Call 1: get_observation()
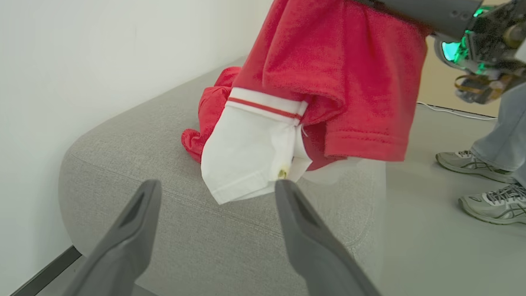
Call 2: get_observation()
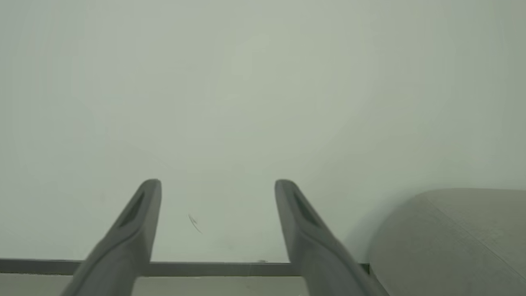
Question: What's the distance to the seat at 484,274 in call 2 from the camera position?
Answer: As far as I can tell, the seat at 484,274 in call 2 is 47.5 centimetres from the camera.

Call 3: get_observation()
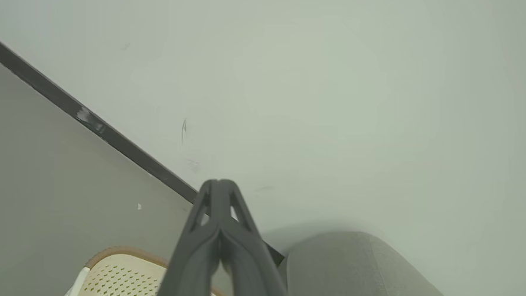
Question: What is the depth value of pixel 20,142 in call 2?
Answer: The photo places pixel 20,142 in call 2 at a depth of 47.6 centimetres.

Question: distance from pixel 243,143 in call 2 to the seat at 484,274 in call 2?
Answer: Measured in 3D, the distance from pixel 243,143 in call 2 to the seat at 484,274 in call 2 is 44.5 centimetres.

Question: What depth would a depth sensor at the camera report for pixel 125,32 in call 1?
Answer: Pixel 125,32 in call 1 is at a depth of 55.9 centimetres.

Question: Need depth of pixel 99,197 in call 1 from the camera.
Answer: Relative to the camera, pixel 99,197 in call 1 sits at a depth of 42.6 centimetres.

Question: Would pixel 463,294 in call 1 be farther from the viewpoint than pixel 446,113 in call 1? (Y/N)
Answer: N

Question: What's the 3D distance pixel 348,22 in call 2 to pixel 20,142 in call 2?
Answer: Measured in 3D, the distance from pixel 348,22 in call 2 to pixel 20,142 in call 2 is 62.9 centimetres.

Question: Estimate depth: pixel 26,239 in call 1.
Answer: Seen from the camera, pixel 26,239 in call 1 lies at a depth of 47.9 centimetres.

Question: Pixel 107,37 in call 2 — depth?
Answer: The scene depth at pixel 107,37 in call 2 is 43.2 centimetres.

